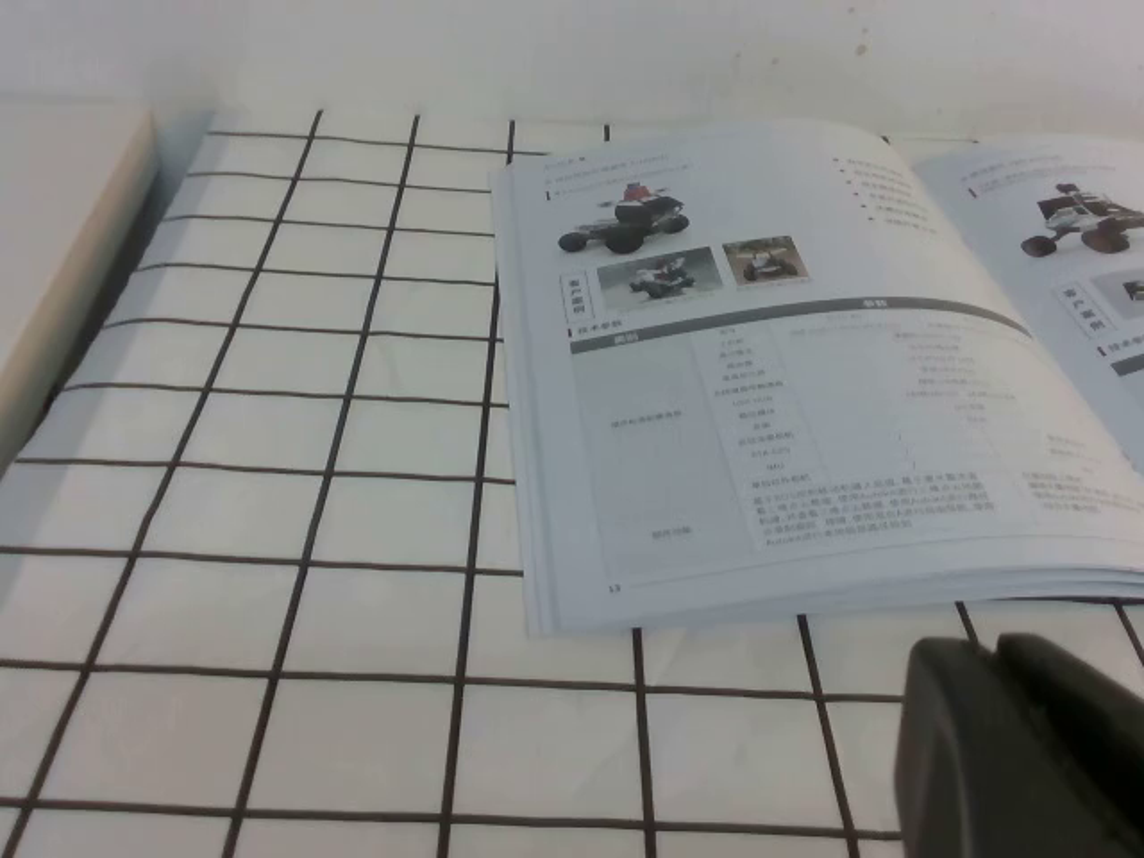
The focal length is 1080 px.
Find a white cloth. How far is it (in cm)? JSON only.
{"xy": [270, 463], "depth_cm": 34.3}
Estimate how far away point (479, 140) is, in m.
0.534
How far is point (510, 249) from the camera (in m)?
0.451
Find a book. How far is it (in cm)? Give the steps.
Location: (805, 358)
Endpoints: (510, 387), (1047, 354)
Size in the image = √((1047 − 510)² + (387 − 354)²) = 538 px
True size ≈ 20.1 cm
Depth = focal length × true size / size in the image = 1080 × 20.1 / 538 = 40.3 cm
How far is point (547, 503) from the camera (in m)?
0.334
